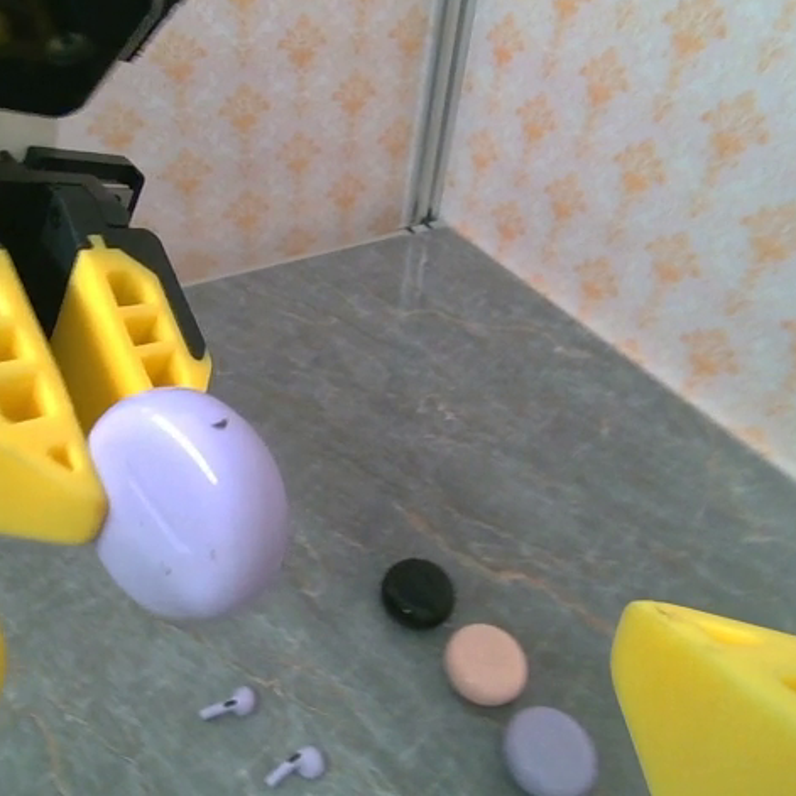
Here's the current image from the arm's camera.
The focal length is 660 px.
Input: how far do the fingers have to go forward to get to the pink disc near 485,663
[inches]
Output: Approx. 8.6in.
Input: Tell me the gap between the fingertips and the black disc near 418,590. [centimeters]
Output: Approx. 36.4cm.
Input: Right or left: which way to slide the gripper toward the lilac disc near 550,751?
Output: Right.
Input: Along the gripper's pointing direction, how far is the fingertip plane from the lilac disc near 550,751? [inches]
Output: Approx. 6.7in.
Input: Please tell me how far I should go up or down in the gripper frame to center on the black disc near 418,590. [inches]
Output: Down by 9.5in.
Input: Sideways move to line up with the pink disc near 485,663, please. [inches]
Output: Right by 4.3in.
